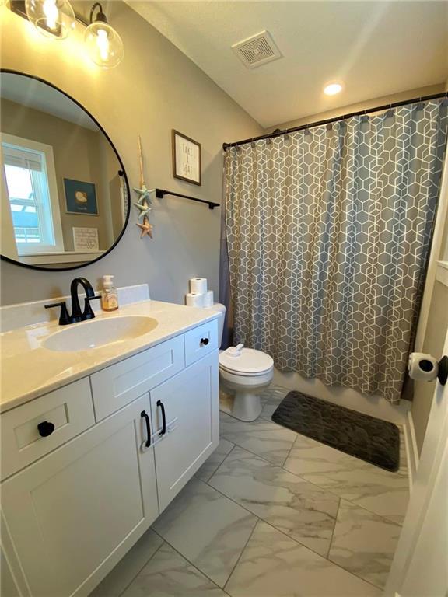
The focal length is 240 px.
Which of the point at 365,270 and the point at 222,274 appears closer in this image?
the point at 365,270

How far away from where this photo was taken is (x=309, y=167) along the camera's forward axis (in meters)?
1.75

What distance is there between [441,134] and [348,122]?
51 centimetres

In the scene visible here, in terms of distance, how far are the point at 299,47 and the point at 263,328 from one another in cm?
189

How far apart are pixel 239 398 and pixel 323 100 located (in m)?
2.44

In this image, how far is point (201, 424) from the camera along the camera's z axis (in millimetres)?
1207

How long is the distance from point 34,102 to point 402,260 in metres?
2.04

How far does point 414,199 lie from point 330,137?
0.67 meters

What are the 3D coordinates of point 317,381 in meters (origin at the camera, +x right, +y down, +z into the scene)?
(0.77, 0.68, 1.99)

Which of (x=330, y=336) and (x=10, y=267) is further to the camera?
(x=330, y=336)

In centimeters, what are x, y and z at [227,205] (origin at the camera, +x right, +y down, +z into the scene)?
(3, -80, 209)

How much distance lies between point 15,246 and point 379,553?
1.92 m

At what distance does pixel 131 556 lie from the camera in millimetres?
997

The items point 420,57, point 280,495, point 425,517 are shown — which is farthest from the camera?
point 420,57

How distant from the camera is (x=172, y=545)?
1.03 metres

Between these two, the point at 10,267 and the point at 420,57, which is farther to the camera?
the point at 420,57

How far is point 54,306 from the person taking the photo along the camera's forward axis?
3.39ft

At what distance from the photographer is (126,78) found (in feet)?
4.11

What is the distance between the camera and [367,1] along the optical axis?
46.3 inches

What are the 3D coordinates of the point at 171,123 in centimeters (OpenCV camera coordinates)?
(-33, -109, 151)

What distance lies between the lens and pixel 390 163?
1.50 meters

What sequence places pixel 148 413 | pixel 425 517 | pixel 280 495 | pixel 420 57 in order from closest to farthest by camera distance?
pixel 425 517
pixel 148 413
pixel 280 495
pixel 420 57

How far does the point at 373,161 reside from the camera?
60.8 inches
